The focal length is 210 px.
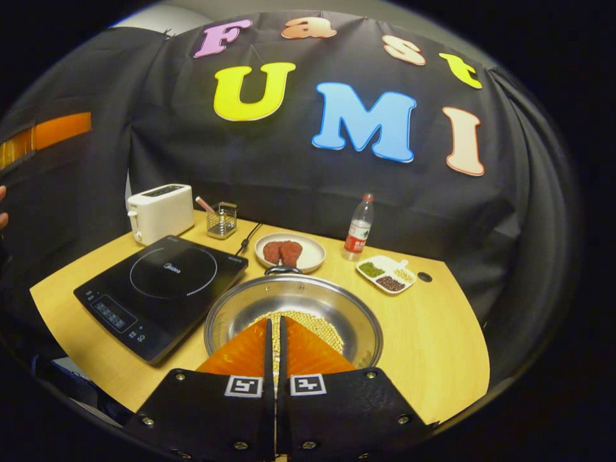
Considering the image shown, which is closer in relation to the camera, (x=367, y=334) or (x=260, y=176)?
(x=367, y=334)

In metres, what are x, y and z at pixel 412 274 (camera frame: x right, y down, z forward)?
(0.328, 0.145, 0.564)

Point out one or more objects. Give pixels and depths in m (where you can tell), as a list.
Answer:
- shiny pot (293, 317)
- wooden table (437, 346)
- black cooktop (162, 282): 0.302 m

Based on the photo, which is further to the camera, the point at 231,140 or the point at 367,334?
the point at 231,140

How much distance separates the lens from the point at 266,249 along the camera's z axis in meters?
0.582

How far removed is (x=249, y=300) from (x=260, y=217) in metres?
0.512

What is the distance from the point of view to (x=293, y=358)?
3.56 inches

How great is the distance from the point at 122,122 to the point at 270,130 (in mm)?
844

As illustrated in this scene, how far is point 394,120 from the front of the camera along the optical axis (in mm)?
577

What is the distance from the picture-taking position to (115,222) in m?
0.777

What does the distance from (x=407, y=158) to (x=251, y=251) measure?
2.068ft

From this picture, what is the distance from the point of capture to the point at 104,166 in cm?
63.6

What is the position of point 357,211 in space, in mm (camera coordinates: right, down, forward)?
(149, -66, 607)

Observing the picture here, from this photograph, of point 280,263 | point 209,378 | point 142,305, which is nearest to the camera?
point 209,378

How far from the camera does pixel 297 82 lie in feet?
1.875

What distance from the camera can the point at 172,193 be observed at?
19.49 inches

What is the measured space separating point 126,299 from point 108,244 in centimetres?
36.0

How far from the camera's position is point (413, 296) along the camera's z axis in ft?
1.613
